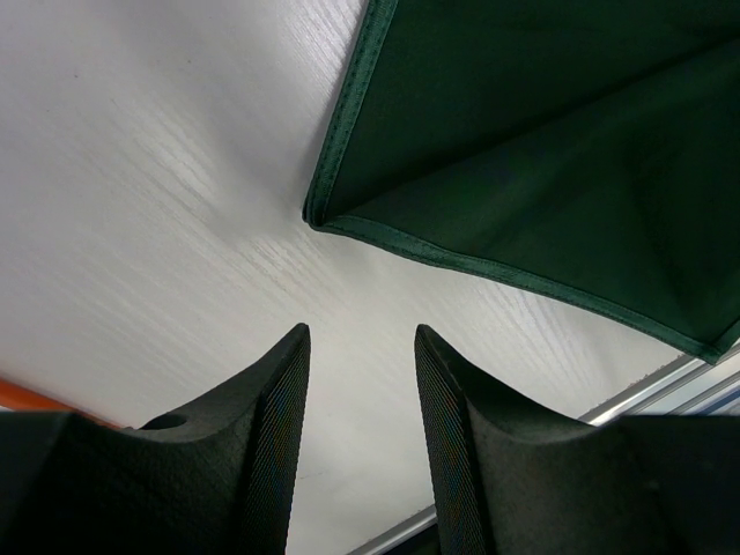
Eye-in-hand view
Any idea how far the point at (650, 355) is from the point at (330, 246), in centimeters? approximately 20.5 cm
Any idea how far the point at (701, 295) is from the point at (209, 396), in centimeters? approximately 23.6 cm
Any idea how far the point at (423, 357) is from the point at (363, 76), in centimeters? approximately 9.0 cm
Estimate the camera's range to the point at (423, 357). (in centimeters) approximately 12.8 cm
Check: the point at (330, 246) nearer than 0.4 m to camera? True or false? true
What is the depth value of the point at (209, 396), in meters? approximately 0.089 m
